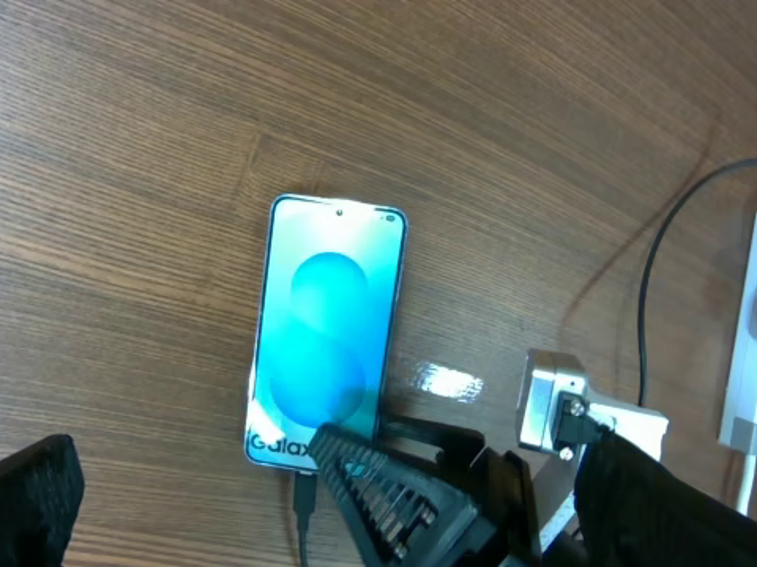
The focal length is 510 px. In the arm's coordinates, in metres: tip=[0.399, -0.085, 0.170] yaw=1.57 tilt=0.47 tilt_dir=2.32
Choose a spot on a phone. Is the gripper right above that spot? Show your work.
Phone: at (335, 238)
Going straight down, the gripper lands at: (212, 300)
Error right in the image ≈ 0.060 m
Error up in the image ≈ 0.033 m
Image right, in the arm's axes = (cos(yaw), sin(yaw)) = (cos(1.57), sin(1.57)) = (0.001, 1.000)
Image up, in the arm's axes = (-sin(yaw), cos(yaw)) = (-1.000, 0.001)
Move = error right * image right + error up * image up = 0.060 * (0.001, 1.000) + 0.033 * (-1.000, 0.001) = (-0.033, 0.060) m
New position = tip + move = (0.399, -0.085) + (-0.033, 0.060) = (0.366, -0.025) m
Distance to move = sqrt((-0.033)^2 + 0.060^2) = 0.068 m
Lined up (within 0.02 m)? 0.068 >= 0.02, so no
